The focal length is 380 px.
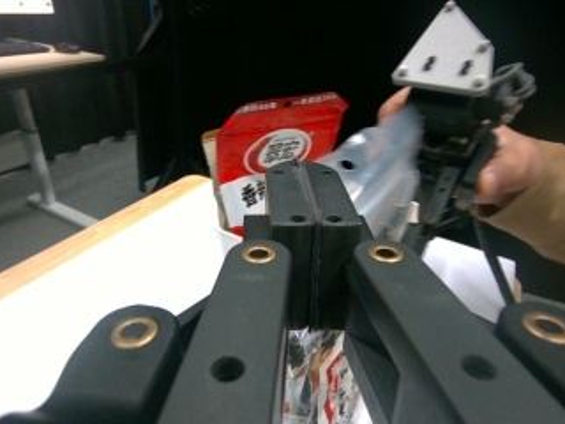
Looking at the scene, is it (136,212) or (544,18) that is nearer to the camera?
(136,212)

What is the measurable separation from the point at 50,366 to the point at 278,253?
0.376m

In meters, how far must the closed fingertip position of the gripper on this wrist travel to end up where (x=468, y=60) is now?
0.187

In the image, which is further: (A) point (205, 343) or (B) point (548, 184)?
(B) point (548, 184)

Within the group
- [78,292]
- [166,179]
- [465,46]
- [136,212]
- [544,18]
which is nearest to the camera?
[465,46]

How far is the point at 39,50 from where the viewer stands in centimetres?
140.5

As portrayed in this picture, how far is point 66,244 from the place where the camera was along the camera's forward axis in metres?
0.537

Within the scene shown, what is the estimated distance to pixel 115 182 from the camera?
2194 millimetres

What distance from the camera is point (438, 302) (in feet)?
0.205

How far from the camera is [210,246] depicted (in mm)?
535

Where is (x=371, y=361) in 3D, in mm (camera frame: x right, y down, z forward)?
(18, 30, 76)

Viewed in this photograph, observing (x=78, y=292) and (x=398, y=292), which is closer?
(x=398, y=292)

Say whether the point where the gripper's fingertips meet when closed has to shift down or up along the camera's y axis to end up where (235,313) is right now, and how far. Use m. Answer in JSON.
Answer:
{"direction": "down", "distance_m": 0.021}

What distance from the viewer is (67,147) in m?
2.445

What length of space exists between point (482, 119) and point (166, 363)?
0.886 feet

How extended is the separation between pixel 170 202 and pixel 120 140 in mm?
2392

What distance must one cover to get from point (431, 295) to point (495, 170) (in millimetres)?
233

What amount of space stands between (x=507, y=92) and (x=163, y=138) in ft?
4.957

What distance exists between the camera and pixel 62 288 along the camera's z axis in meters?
0.441

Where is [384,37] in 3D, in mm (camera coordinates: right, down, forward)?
(258, -444, 980)

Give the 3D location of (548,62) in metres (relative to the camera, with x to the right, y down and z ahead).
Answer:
(0.526, -0.296, 0.766)

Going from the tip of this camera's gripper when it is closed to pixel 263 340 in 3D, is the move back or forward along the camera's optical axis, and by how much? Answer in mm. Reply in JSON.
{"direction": "back", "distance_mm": 52}

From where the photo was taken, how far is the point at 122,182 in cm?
220.0

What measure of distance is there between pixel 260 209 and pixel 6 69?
1105 mm

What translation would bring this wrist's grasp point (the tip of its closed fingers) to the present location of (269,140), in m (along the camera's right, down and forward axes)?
(-0.018, -0.077, 0.329)

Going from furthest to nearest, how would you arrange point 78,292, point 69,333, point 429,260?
point 429,260
point 78,292
point 69,333

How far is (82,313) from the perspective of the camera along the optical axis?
0.412 m
